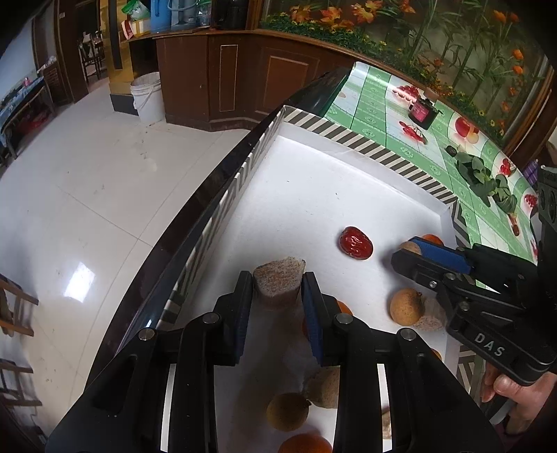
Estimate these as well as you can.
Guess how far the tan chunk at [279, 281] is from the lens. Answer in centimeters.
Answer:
11.6 centimeters.
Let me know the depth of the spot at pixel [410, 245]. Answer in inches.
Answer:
5.7 inches.
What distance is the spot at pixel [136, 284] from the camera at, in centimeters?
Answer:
12.3 centimeters.
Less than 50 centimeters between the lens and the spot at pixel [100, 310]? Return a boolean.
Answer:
False
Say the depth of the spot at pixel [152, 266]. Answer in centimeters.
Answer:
13.0 centimeters.
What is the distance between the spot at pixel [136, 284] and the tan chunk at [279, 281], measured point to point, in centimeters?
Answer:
9.9 centimeters.
